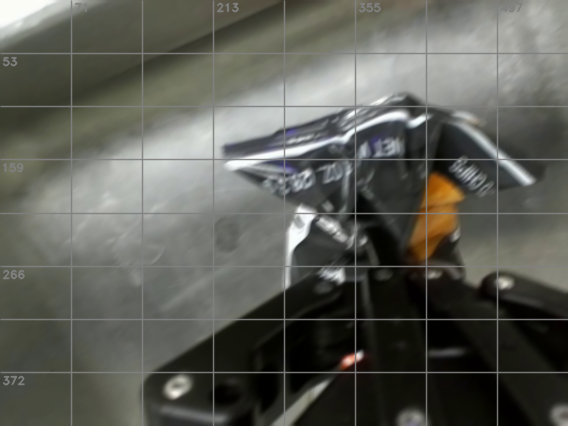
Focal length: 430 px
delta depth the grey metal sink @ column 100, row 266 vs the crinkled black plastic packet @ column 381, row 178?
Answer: 0.168 meters.
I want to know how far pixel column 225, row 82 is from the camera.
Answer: 0.259 meters.
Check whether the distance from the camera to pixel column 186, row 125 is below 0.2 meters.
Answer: No.
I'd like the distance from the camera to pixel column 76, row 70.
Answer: 0.228 meters.
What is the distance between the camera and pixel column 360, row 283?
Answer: 0.123 meters.
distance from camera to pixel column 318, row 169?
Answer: 0.138 meters.
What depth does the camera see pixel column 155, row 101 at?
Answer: 0.266 meters.
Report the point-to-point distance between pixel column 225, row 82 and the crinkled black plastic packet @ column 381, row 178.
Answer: 0.155 meters.
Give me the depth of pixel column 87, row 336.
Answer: 0.307 meters.
